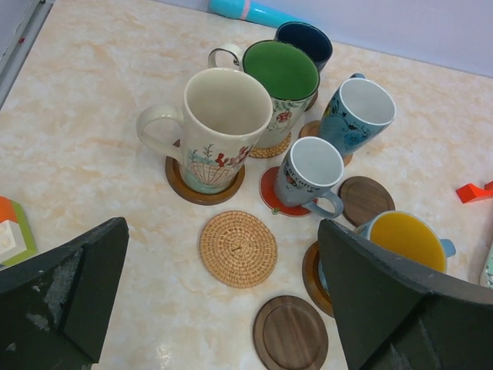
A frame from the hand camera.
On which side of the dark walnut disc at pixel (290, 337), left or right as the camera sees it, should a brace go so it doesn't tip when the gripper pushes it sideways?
right

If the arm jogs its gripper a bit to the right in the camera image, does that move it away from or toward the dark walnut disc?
toward

